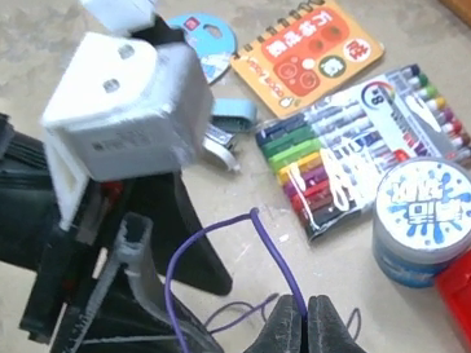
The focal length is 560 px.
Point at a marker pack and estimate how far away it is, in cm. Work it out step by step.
Position in the image: (378, 124)
Endpoints: (281, 185), (445, 105)
Span in the image = √((445 − 281)² + (185 − 105)²) = 182 px
True span ≈ 14.0 cm
Distance = focal length × true span ÷ span in the image = 560 × 14.0 ÷ 182 = 43.1 cm
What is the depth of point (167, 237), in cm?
29.7
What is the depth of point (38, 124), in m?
0.47
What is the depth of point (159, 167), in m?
0.19
